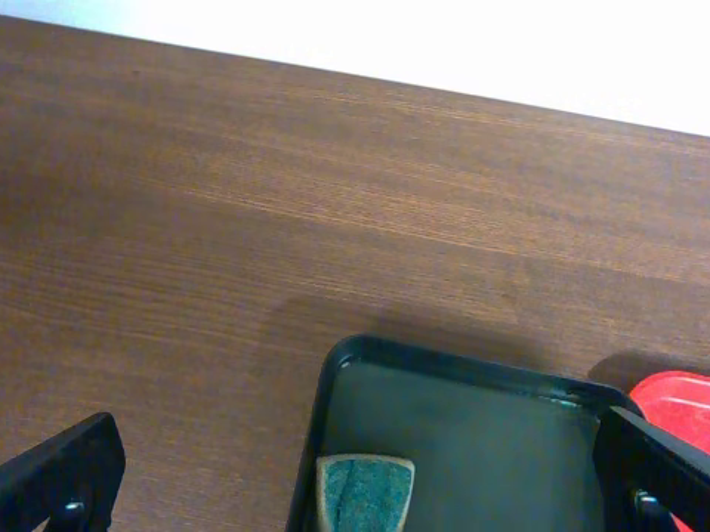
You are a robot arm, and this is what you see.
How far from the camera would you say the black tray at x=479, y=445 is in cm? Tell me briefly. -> About 29.4cm.
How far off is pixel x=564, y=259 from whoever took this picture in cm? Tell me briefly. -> Roughly 35.6cm.
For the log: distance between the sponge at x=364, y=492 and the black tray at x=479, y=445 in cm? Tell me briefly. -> They're about 8.1cm apart.
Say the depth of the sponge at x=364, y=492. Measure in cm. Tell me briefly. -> 25.8cm from the camera.
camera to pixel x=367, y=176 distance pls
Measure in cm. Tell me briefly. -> The depth is 37.5cm.
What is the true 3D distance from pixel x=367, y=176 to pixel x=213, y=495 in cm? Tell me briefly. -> Just about 24.3cm.
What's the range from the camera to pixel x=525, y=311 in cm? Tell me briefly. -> Depth: 33.7cm.
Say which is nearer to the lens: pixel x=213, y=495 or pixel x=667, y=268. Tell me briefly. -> Closer: pixel x=213, y=495
